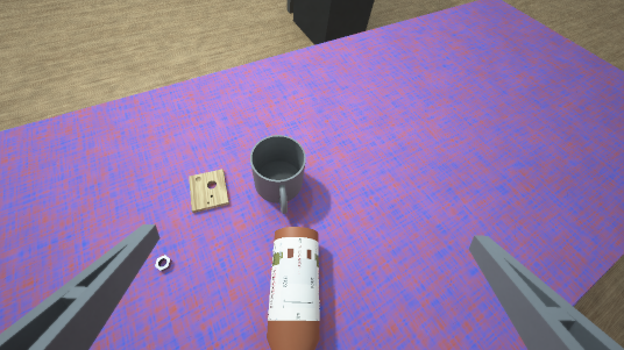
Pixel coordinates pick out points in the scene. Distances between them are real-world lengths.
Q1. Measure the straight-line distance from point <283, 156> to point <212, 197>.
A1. Around 149 millimetres

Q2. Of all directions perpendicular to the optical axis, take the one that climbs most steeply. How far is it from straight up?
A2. Around 61 deg

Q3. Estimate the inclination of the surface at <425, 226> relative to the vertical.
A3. Around 90 deg

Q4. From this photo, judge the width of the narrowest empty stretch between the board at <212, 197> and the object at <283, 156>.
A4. Around 51 millimetres

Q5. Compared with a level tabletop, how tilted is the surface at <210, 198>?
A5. Around 0 deg

